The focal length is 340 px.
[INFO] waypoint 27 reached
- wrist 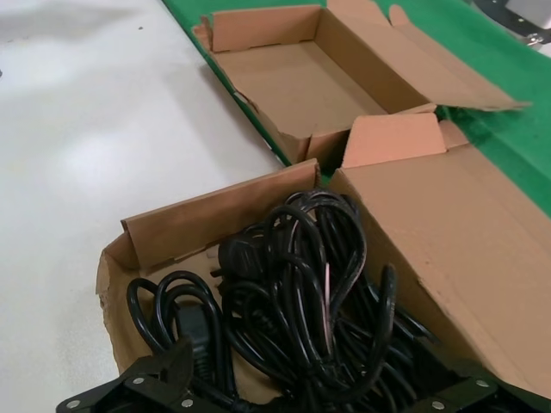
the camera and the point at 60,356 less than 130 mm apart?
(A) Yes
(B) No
(B) No

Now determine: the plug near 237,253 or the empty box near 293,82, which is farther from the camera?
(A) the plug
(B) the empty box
(B) the empty box

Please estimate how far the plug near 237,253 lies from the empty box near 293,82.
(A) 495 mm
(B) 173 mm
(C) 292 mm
(C) 292 mm

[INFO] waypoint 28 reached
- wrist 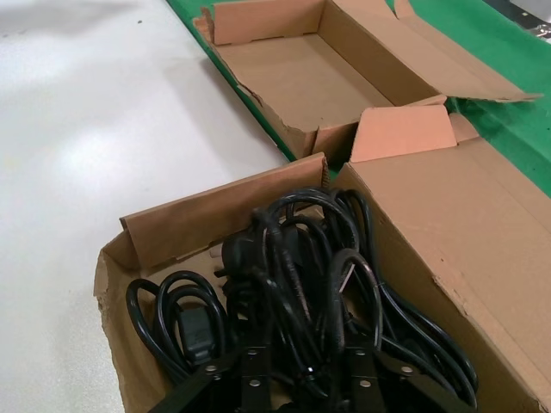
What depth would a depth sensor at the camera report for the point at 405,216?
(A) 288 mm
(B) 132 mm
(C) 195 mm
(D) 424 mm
(A) 288 mm

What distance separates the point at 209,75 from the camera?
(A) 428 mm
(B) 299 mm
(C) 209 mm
(A) 428 mm

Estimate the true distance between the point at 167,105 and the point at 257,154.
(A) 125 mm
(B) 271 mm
(A) 125 mm

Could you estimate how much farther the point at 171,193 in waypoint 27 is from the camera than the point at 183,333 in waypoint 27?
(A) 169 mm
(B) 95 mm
(B) 95 mm

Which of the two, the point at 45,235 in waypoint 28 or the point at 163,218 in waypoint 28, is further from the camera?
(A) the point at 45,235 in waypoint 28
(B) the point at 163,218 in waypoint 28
(A) the point at 45,235 in waypoint 28

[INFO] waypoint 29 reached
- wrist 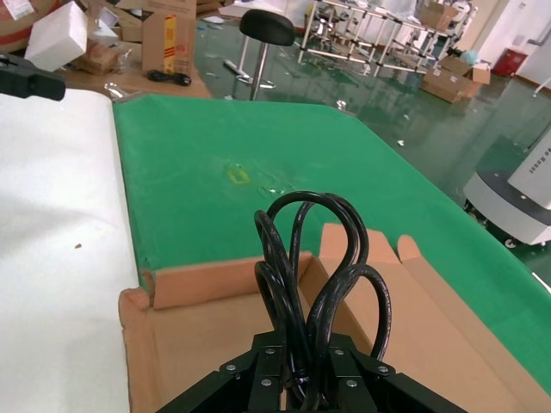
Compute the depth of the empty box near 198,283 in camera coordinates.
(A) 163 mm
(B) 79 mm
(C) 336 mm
(C) 336 mm

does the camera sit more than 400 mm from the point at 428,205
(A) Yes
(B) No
(A) Yes

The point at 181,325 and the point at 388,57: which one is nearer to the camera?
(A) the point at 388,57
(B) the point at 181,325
(B) the point at 181,325

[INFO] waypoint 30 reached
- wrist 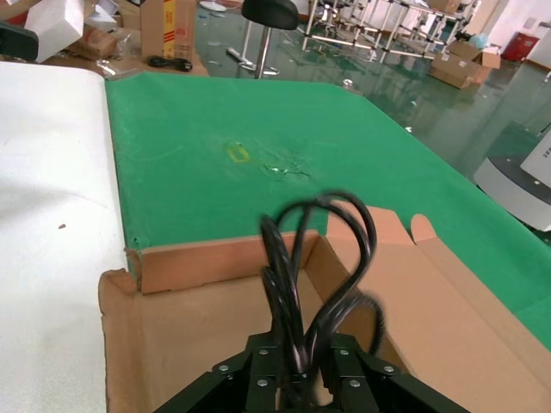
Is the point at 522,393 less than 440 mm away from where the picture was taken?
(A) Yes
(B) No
(A) Yes

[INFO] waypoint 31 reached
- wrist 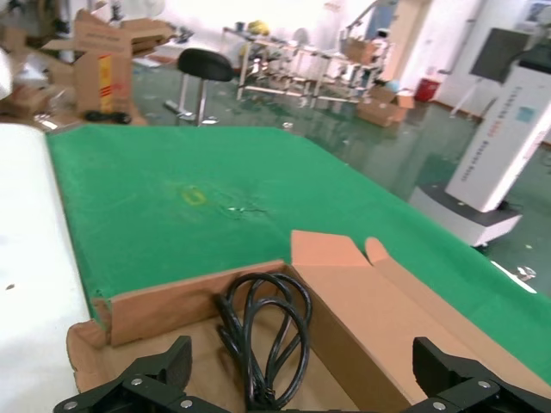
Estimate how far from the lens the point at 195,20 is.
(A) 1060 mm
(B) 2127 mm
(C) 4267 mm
(C) 4267 mm

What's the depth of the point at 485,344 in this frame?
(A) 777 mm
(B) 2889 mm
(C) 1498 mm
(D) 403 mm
(D) 403 mm

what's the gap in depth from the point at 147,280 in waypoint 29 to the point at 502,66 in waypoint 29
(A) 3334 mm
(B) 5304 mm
(B) 5304 mm

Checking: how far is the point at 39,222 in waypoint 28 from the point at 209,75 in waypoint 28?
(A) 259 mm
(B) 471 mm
(A) 259 mm

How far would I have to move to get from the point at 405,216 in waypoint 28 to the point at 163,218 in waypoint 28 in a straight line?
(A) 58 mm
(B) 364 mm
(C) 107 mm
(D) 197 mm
(D) 197 mm

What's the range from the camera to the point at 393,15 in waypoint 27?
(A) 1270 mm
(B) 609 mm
(B) 609 mm

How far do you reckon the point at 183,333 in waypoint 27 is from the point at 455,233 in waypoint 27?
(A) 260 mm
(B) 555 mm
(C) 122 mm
(A) 260 mm

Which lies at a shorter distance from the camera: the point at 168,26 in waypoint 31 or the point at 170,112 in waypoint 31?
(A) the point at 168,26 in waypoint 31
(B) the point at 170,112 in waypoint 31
(A) the point at 168,26 in waypoint 31

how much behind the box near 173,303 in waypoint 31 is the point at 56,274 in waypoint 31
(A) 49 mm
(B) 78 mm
(A) 49 mm

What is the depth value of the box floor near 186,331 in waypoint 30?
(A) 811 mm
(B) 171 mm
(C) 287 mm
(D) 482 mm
(C) 287 mm

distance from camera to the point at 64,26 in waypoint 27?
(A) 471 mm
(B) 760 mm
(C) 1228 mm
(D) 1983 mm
(A) 471 mm

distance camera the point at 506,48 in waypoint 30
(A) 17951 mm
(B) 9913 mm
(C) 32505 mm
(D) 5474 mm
(D) 5474 mm

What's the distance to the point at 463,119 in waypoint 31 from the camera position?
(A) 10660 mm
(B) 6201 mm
(B) 6201 mm

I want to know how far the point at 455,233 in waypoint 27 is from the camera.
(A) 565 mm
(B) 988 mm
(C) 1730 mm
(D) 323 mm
(D) 323 mm

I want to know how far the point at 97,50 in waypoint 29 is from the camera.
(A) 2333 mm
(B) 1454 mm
(B) 1454 mm

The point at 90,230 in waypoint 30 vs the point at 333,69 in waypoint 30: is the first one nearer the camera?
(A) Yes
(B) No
(A) Yes

